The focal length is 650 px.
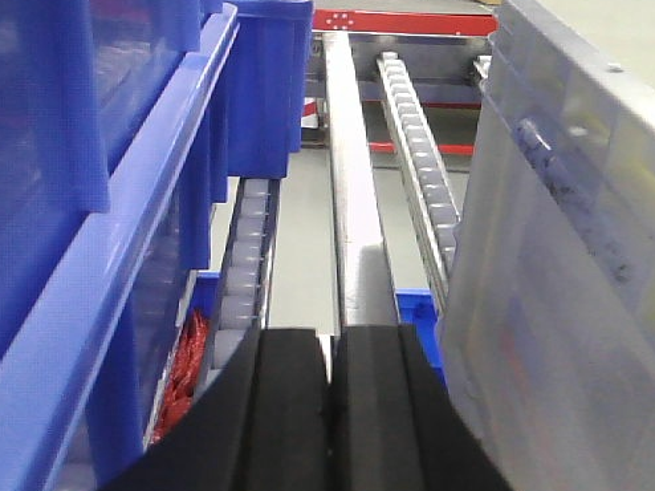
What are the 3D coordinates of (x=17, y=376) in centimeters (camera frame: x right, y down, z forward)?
(-7.3, 3.1, 16.0)

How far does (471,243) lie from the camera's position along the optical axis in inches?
14.10

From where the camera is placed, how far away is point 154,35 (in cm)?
32.2

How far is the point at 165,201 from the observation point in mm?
259

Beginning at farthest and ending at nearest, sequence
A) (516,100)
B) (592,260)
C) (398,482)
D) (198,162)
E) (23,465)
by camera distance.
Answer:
(198,162), (516,100), (592,260), (23,465), (398,482)

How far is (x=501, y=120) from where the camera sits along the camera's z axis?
0.993 ft

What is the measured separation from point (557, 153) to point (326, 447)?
181mm

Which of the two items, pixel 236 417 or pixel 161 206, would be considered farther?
pixel 161 206

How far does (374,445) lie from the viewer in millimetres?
84

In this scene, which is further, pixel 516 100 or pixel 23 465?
pixel 516 100

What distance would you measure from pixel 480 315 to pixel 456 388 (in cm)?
7.2

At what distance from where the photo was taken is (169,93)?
1.082 ft

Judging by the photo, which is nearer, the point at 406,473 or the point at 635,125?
the point at 406,473

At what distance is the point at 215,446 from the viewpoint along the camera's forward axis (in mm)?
81

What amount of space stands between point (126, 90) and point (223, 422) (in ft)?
0.733

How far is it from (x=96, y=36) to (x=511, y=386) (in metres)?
0.247

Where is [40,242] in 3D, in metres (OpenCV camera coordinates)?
(-0.084, -0.001, 0.195)

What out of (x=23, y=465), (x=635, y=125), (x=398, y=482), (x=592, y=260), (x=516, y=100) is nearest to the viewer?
(x=398, y=482)

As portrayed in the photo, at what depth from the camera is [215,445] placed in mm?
81

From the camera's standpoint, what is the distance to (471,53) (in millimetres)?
1118

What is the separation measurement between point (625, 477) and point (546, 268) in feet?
0.278

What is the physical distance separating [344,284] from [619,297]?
0.264 meters

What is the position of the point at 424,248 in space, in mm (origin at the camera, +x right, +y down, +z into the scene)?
(88, 3, 594)
